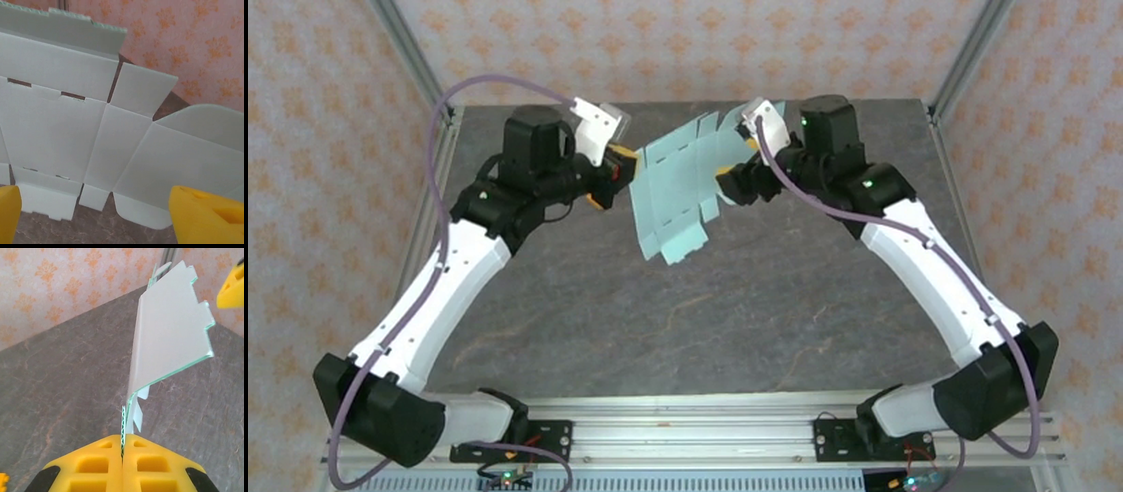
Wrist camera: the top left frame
The gap from the gripper tips to the paper box seen at <52, 116> is around 10 centimeters.
